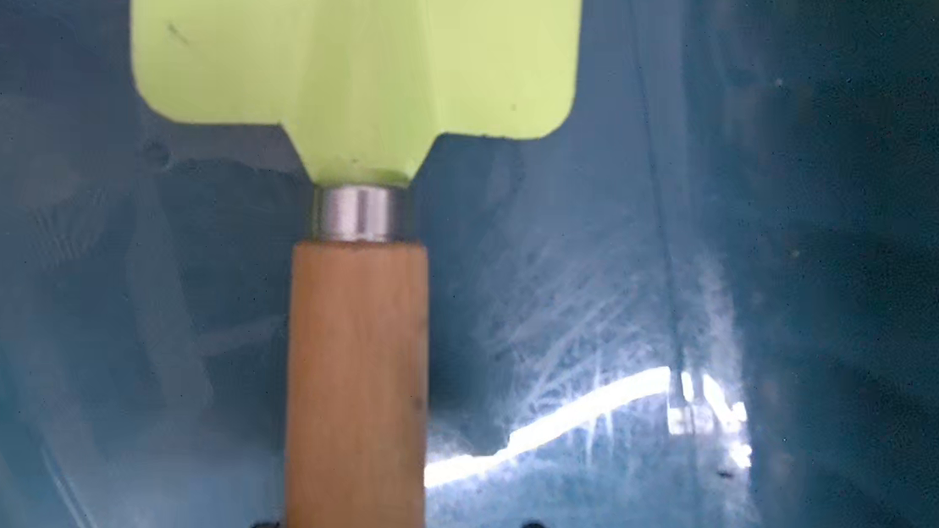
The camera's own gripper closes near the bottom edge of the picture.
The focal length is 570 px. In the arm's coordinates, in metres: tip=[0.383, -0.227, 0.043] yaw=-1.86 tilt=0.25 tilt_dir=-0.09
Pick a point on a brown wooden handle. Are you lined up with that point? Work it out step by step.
Brown wooden handle: pixel (356, 391)
Where the gripper would land: (407, 504)
Offset right in the image ≈ -0.007 m
Offset up in the image ≈ 0.023 m
Image right, in the arm's axes = (cos(yaw), sin(yaw)) = (cos(-1.86), sin(-1.86)) = (-0.285, -0.958)
Image up, in the arm's axes = (-sin(yaw), cos(yaw)) = (0.958, -0.285)
Move = offset right × image right + offset up × image up = -0.007 × (-0.285, -0.958) + 0.023 × (0.958, -0.285) = (0.024, 0.000) m
Goal = tip + move = (0.383, -0.227) + (0.024, 0.000) = (0.407, -0.227) m
Length of the move = √(0.024² + 0.000²) = 0.024 m
Lined up (within 0.02 m)? 0.024 ≥ 0.02, so no
